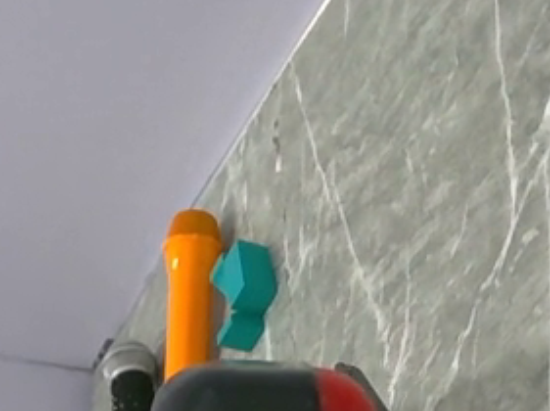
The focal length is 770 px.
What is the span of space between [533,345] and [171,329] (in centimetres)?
36.5

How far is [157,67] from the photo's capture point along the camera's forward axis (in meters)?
0.685

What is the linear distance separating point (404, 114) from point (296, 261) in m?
0.131

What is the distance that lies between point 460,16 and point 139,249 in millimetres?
534

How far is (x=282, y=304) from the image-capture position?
1.705ft

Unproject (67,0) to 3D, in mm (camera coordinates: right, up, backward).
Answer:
(-163, 159, -632)

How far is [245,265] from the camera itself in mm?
543

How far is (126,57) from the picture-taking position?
0.676m

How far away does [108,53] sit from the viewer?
0.672 meters

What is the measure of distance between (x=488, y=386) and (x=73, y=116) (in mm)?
513

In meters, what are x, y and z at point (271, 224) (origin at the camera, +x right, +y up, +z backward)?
(-0.003, -0.015, -0.579)

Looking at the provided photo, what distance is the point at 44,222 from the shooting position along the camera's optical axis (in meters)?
0.821

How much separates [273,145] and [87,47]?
18.2 centimetres

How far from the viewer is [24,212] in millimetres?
808

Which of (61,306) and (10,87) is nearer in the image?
(10,87)

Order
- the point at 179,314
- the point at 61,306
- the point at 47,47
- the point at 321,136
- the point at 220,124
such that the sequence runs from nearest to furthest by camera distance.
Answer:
the point at 321,136 → the point at 179,314 → the point at 47,47 → the point at 220,124 → the point at 61,306

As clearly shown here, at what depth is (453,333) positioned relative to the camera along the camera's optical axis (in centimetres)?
34.4

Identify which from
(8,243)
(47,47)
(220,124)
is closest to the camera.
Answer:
(47,47)

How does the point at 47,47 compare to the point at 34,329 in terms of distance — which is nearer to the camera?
the point at 47,47

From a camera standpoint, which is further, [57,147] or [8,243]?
[8,243]

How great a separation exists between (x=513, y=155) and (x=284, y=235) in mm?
234

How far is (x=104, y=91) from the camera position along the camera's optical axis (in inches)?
27.55

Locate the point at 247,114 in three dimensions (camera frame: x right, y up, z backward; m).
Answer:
(-0.024, 0.080, -0.706)
